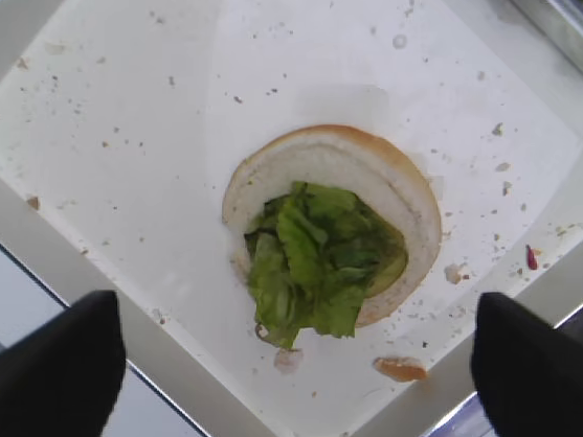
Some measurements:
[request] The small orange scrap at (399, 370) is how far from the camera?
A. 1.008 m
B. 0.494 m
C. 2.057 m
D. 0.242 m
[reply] D
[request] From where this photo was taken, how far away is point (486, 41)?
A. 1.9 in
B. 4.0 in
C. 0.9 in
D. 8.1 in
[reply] D
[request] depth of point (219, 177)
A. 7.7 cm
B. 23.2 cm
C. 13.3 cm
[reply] B
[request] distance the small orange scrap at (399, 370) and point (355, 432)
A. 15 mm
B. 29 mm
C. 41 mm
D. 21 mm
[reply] C
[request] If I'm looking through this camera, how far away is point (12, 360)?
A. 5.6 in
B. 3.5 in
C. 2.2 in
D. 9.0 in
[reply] B
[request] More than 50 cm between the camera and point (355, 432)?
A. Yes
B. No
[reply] B
